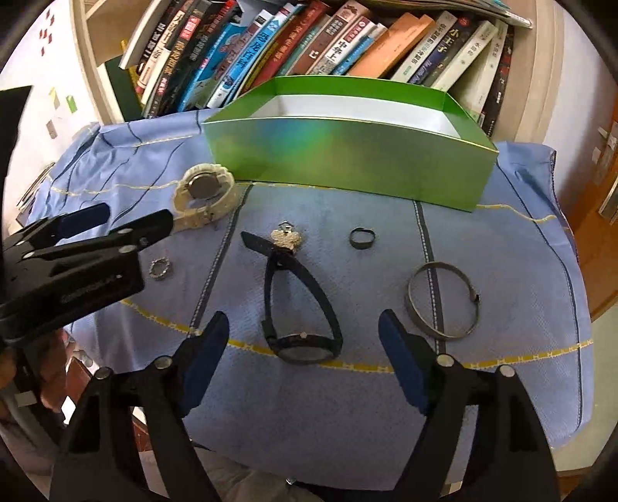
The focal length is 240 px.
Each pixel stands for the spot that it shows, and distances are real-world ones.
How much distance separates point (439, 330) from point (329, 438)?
0.095 metres

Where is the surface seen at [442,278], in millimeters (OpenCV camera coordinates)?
(101, 20, 154)

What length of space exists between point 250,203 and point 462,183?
195 mm

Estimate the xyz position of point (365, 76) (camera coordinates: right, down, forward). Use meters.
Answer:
(0.090, -0.265, 0.280)

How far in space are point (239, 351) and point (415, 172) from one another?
0.631 feet

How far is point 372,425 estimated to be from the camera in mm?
100

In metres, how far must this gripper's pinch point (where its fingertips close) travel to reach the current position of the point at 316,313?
0.020

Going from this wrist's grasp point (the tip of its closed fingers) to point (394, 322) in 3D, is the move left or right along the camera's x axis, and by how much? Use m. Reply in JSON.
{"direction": "right", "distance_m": 0.038}

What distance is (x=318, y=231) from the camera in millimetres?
190

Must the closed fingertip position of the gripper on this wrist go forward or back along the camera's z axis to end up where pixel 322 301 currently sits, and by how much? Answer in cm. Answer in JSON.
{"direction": "forward", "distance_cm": 2.0}

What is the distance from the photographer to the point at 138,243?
0.106m

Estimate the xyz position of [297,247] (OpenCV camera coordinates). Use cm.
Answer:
(-0.6, -0.3, 18.1)

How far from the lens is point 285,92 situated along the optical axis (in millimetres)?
323

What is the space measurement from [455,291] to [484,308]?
0.091 feet

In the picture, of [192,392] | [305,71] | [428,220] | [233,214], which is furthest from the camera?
[305,71]

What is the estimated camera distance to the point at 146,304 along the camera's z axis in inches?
6.16

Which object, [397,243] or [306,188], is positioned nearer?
[397,243]

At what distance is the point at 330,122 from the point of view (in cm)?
16.5

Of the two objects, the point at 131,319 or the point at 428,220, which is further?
the point at 428,220

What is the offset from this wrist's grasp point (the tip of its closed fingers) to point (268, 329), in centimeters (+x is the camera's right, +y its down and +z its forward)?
(-2.4, 1.2, 1.3)

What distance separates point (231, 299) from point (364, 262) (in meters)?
0.099

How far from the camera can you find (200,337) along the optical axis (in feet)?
0.273

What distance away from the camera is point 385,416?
10.3cm

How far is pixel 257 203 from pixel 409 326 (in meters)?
0.165

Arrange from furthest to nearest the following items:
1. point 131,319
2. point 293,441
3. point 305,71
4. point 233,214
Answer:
1. point 305,71
2. point 233,214
3. point 131,319
4. point 293,441

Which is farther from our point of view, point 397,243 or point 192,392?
point 397,243

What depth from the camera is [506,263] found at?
0.150m
